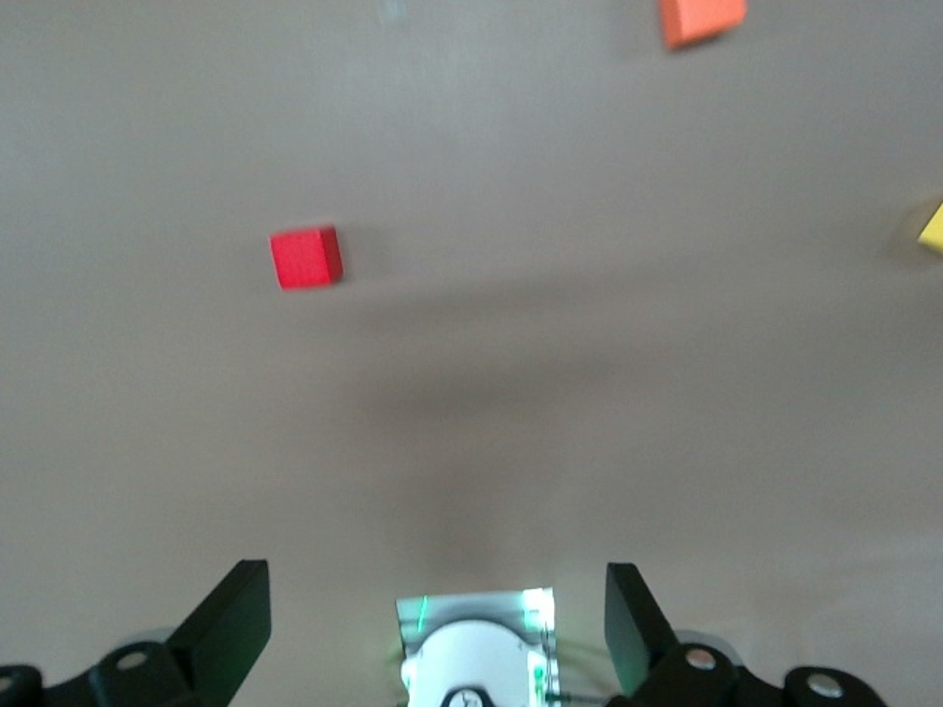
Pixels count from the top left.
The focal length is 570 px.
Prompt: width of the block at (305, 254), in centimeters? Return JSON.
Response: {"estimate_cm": 6.0}

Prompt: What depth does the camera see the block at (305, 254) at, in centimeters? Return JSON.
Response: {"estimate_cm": 51.1}

